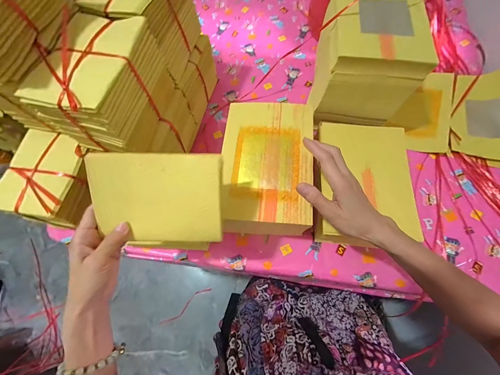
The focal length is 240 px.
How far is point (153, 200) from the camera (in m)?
0.298
